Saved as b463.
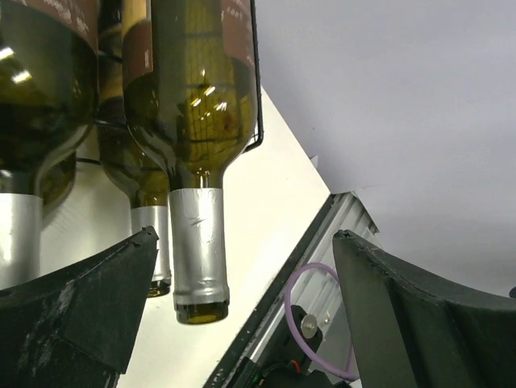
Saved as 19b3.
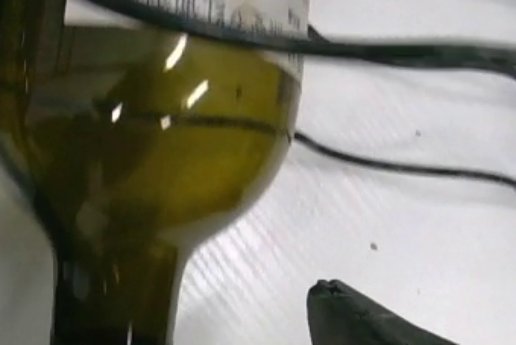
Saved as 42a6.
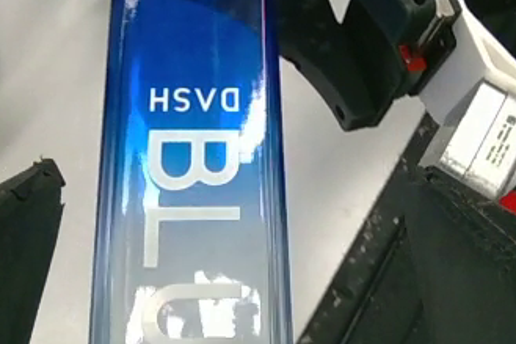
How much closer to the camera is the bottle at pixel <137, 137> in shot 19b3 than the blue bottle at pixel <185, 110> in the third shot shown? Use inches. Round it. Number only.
4

